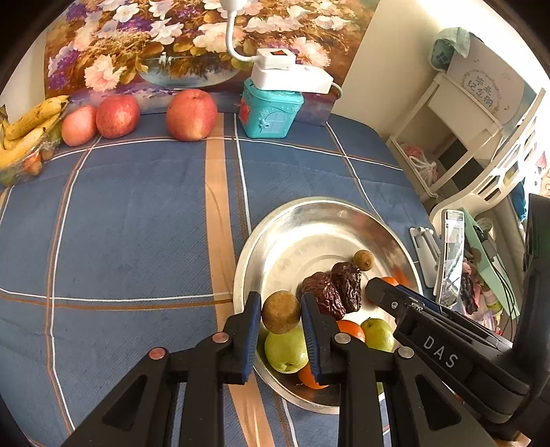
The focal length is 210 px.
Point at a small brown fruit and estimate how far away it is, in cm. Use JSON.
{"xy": [281, 316], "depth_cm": 10.8}
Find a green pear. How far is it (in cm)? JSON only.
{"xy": [285, 351], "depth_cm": 14.2}
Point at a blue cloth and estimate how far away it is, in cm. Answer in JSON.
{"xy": [138, 224], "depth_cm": 18.2}
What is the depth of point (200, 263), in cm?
18.9
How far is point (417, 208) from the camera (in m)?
0.360
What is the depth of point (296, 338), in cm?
14.9
